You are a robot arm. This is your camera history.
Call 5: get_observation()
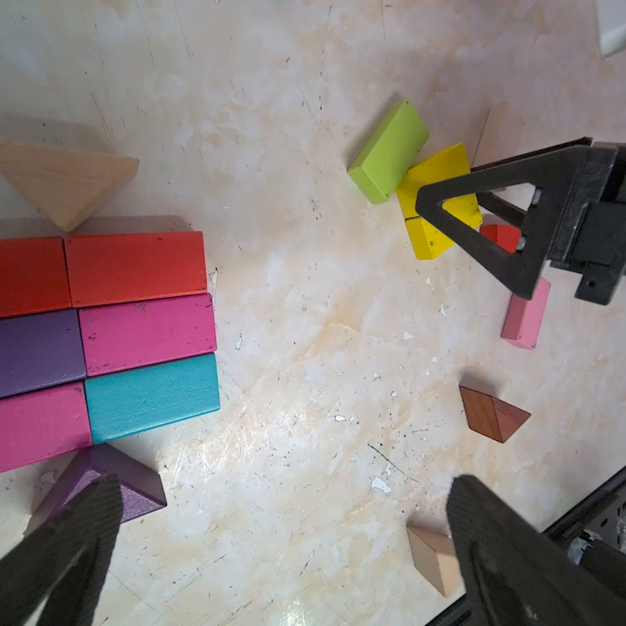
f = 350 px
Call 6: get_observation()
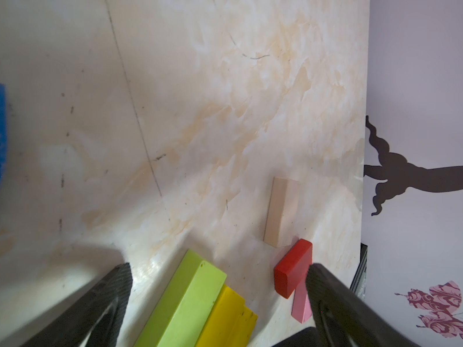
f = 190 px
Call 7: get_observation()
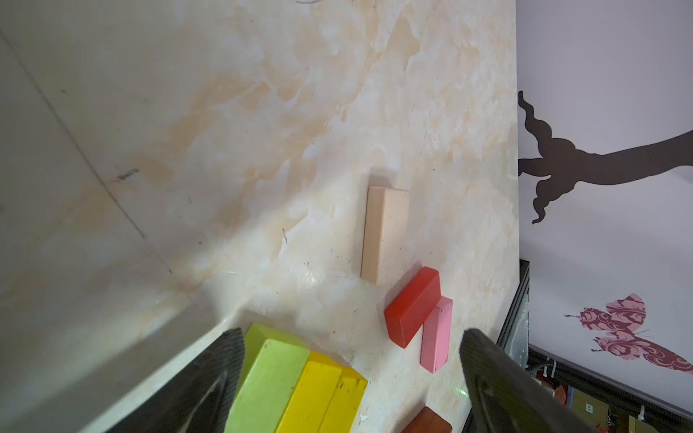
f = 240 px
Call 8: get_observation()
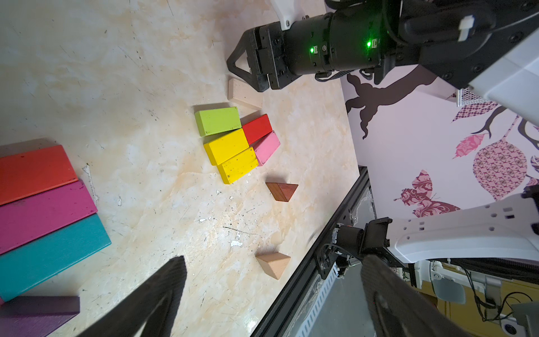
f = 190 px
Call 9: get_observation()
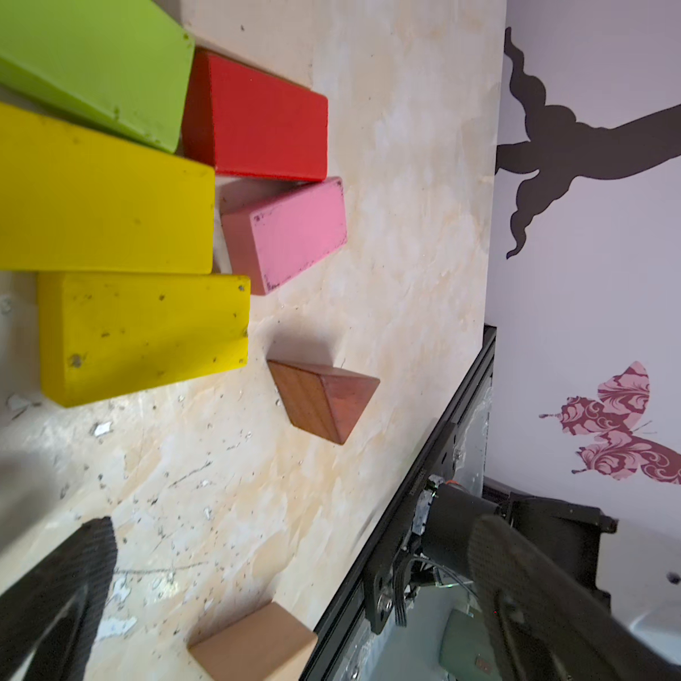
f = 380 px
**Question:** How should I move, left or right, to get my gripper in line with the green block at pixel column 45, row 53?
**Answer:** left

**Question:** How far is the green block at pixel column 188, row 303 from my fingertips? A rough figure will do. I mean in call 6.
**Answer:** ~0.03 m

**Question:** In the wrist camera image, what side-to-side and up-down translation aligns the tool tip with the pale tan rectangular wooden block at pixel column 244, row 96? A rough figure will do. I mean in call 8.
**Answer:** left 0.04 m; up 0.04 m

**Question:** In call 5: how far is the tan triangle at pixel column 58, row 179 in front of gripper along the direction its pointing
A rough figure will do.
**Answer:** ~0.08 m

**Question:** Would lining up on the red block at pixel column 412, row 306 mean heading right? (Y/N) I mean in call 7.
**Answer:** Y

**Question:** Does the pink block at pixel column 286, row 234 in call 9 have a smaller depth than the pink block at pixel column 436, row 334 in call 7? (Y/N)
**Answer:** Y

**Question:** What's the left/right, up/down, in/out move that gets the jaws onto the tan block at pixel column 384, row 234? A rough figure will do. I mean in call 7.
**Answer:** right 0.02 m; up 0.00 m; forward 0.07 m

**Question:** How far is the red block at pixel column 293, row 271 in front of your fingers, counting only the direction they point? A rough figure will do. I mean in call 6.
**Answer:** ~0.07 m

